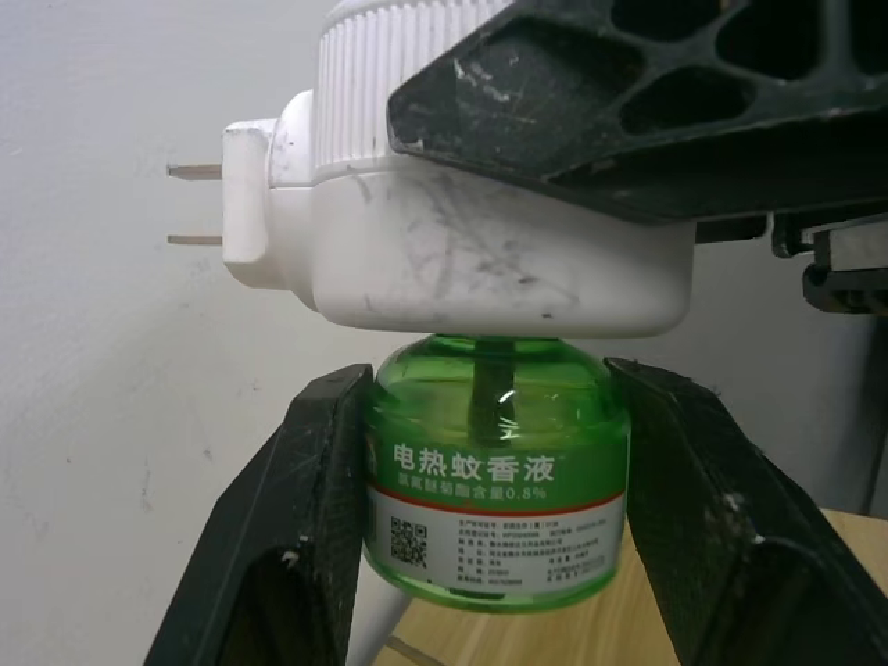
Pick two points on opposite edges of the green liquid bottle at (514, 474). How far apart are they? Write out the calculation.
True span ≈ 3.6 cm
Opposite edges: (365, 471), (627, 478)
Span in pixels = √((627 − 365)² + (478 − 471)²) = 262 px
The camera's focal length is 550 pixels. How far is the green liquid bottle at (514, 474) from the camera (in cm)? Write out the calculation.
Distance = focal length × true span / span in pixels = 550 × 3.6 / 262 = 7.6 cm
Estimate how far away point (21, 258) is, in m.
0.16
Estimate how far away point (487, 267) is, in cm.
6.3
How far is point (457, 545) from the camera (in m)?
0.07
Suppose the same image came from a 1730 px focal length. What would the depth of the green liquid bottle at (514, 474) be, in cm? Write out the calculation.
Distance = focal length × true span / span in pixels = 1730 × 3.6 / 262 = 23.8 cm
